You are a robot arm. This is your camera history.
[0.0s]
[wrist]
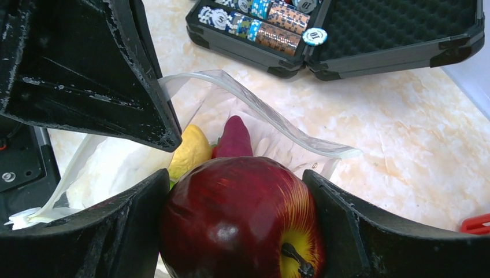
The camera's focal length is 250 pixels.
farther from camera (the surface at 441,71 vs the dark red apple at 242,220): The surface at 441,71
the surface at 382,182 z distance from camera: 0.397 m
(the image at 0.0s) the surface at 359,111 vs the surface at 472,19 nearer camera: The surface at 472,19
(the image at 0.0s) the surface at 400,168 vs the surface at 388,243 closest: The surface at 388,243
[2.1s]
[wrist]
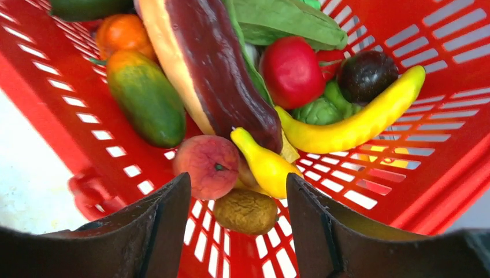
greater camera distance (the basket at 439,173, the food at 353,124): The food
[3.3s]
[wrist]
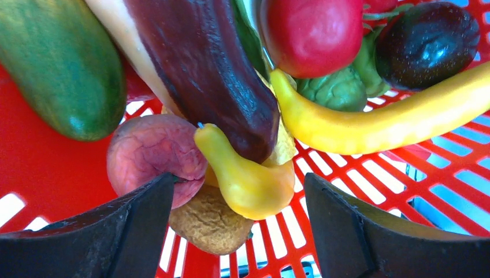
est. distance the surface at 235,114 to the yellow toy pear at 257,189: 0.045 m
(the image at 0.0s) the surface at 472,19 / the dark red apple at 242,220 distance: 0.356 m
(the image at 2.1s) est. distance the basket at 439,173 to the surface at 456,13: 0.137 m
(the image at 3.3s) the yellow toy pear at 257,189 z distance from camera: 0.146 m
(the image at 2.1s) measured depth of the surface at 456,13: 0.203 m
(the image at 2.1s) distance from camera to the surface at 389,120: 0.240 m
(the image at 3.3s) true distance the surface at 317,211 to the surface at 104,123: 0.119 m
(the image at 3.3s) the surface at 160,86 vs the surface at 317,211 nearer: The surface at 317,211
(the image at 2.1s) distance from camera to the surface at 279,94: 0.275 m
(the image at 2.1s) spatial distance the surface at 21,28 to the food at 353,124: 0.298 m
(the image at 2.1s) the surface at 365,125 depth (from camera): 0.245 m
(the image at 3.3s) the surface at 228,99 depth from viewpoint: 0.138 m
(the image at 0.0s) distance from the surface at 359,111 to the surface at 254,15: 0.247 m
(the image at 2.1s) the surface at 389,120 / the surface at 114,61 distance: 0.262 m
